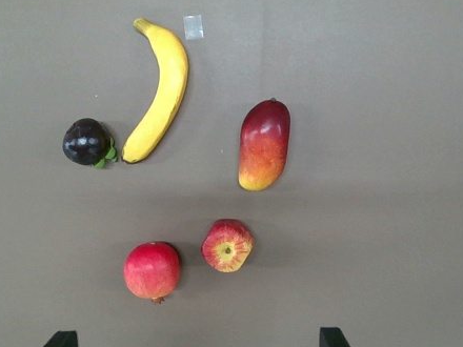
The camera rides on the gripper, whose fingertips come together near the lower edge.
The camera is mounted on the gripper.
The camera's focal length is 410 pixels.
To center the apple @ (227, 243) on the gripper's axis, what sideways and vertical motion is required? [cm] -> 1.0 cm right, 4.9 cm down.
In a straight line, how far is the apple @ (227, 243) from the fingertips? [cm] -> Around 37.6 cm.
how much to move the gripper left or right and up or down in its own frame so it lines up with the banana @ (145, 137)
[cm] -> 9.8 cm left, 9.1 cm up.
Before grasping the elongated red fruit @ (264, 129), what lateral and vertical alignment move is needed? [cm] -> 5.6 cm right, 10.0 cm up.
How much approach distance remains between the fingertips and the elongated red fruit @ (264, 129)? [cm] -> Around 35.7 cm.
